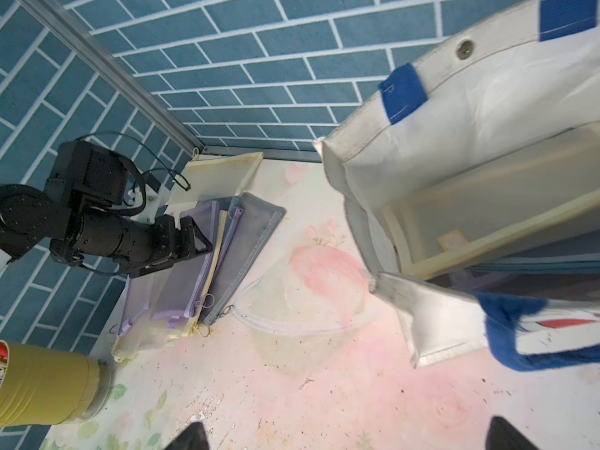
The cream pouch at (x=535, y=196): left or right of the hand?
right

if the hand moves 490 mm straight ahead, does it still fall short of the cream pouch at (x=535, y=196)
no

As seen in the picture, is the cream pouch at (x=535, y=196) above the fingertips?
yes

